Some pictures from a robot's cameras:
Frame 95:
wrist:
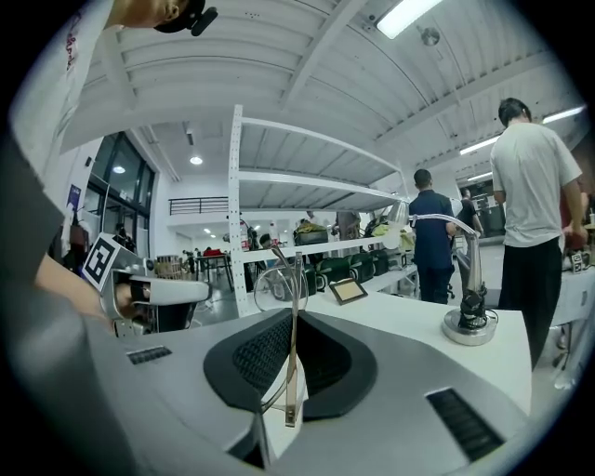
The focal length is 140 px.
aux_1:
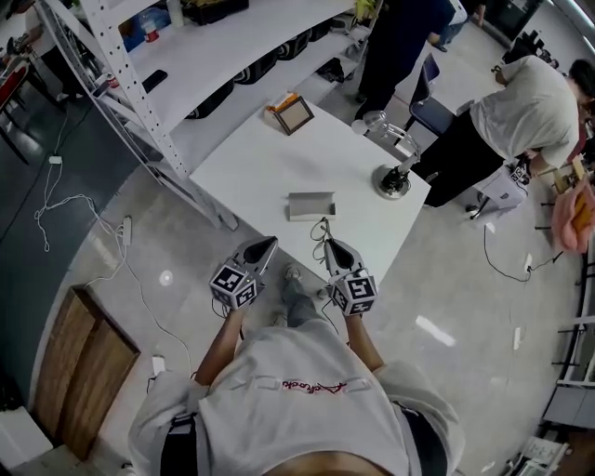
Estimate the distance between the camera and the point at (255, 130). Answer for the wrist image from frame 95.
0.79 metres

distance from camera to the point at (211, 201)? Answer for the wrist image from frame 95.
5.33 metres

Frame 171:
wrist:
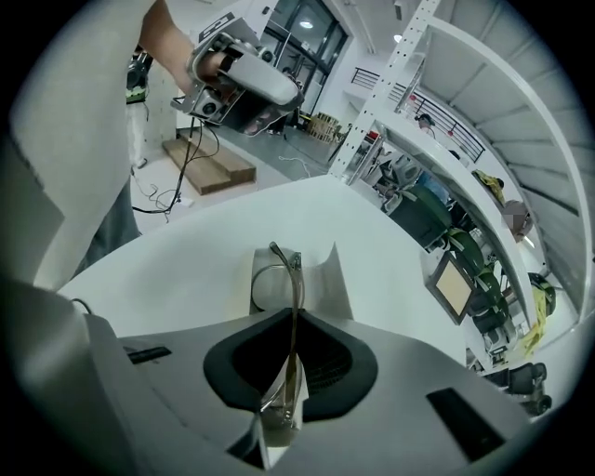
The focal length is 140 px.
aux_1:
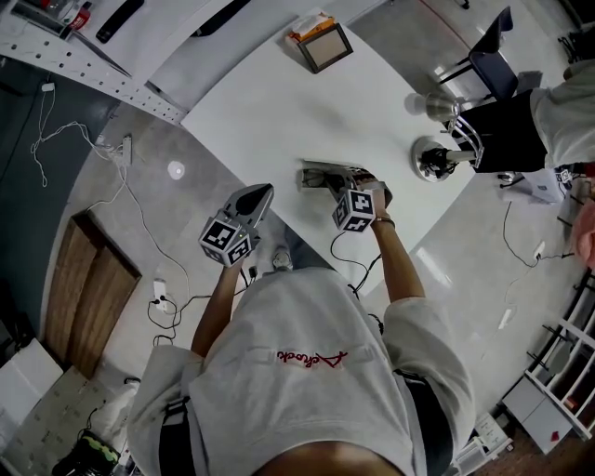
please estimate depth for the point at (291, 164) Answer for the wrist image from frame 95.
1.30 metres

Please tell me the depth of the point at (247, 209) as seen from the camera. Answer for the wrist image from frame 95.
1.24 metres

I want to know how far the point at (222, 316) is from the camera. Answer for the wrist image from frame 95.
1.49 metres

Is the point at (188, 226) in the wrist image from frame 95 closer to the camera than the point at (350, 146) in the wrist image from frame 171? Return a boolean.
False

